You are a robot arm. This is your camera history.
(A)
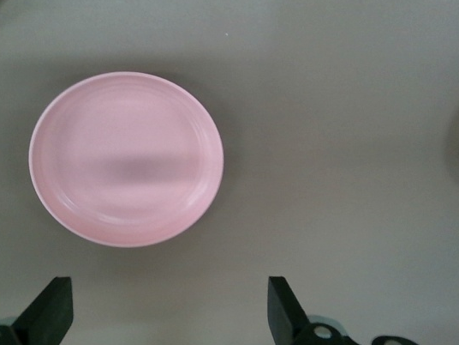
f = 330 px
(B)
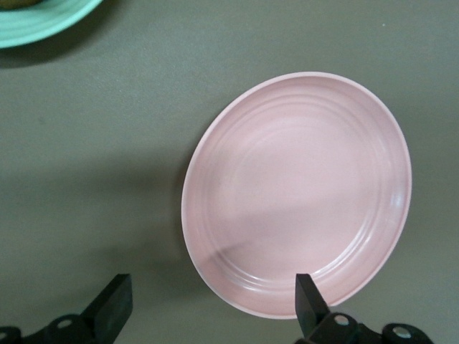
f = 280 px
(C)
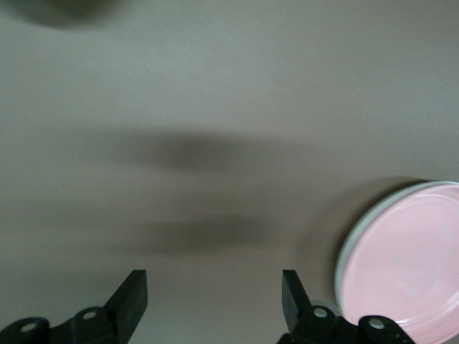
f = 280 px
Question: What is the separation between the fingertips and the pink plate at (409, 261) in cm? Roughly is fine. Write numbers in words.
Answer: Twenty-six centimetres.

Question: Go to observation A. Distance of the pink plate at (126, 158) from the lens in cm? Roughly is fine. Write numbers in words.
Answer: Thirty-seven centimetres.

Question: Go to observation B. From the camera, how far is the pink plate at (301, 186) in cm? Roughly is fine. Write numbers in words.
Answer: Twenty-four centimetres.

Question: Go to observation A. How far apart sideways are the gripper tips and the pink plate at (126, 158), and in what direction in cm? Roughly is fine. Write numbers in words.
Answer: Six centimetres left.

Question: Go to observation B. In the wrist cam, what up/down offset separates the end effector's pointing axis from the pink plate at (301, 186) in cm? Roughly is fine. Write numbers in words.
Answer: Five centimetres up.

